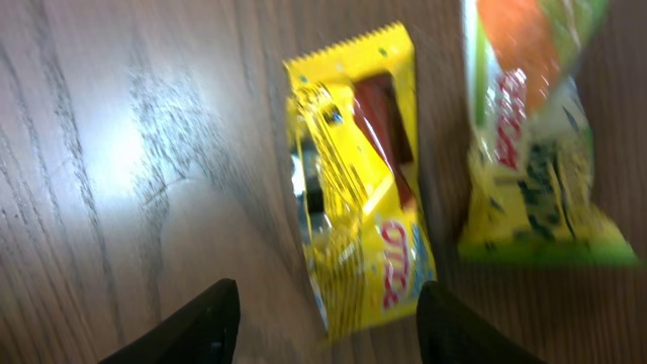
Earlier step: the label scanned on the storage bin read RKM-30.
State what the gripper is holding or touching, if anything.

The gripper does not appear to be holding anything.

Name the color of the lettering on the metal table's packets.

Pinkish red, but the table looks wooden.

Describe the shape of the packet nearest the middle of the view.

Roughly rectangular

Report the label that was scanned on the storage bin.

RKM-30

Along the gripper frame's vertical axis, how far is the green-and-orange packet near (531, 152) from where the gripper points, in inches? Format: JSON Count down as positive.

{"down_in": -1.2}

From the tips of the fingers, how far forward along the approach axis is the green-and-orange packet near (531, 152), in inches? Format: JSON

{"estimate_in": 1.5}

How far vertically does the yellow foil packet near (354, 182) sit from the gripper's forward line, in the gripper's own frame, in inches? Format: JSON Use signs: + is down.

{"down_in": -0.8}

